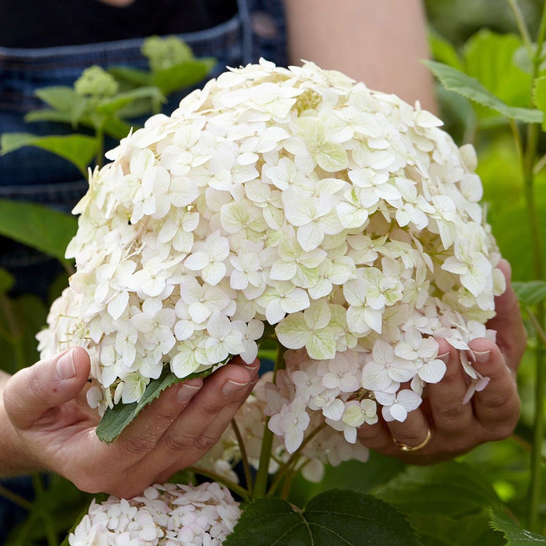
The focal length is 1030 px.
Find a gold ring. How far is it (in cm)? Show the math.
Position in the image: (414, 448)
Edges: (400, 448), (431, 437)
Apparent size = sqrt((431 - 400)**2 + (448 - 437)**2) = 33 px
Actual size ~ 1.9 cm
Distance = focal length * actual size / apparent size = 1030 * 1.9 / 33 = 59.3 cm
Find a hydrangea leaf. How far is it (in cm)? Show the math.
Position in the image: (150, 393)
Edges: (96, 432), (268, 326)
Apparent size = sqrt((268 - 96)**2 + (432 - 326)**2) = 202 px
Actual size ~ 9.6 cm
Distance = focal length * actual size / apparent size = 1030 * 9.6 / 202 = 49.0 cm
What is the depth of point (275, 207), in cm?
49.2
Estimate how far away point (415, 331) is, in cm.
50.2
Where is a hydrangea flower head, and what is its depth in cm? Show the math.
Position in the image: (284, 249)
Edges: (68, 256), (491, 236)
Apparent size = sqrt((491 - 68)**2 + (256 - 236)**2) = 423 px
Actual size ~ 20.6 cm
Distance = focal length * actual size / apparent size = 1030 * 20.6 / 423 = 50.2 cm
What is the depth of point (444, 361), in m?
0.505
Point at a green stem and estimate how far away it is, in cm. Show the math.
Position in the image: (267, 438)
Edges: (258, 497), (280, 345)
Apparent size = sqrt((280 - 258)**2 + (497 - 345)**2) = 154 px
Actual size ~ 8.4 cm
Distance = focal length * actual size / apparent size = 1030 * 8.4 / 154 = 56.2 cm
